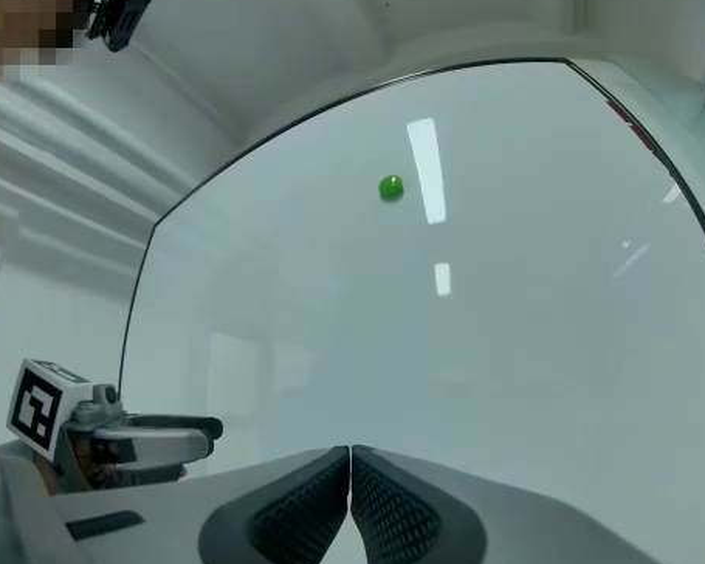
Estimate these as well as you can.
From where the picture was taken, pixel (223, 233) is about 0.431 m away.
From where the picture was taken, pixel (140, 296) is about 0.561 m away.
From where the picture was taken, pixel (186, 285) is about 0.430 m away.
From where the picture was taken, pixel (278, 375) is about 0.256 m away.
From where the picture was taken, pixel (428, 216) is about 0.260 m away.
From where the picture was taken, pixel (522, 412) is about 0.148 m away.
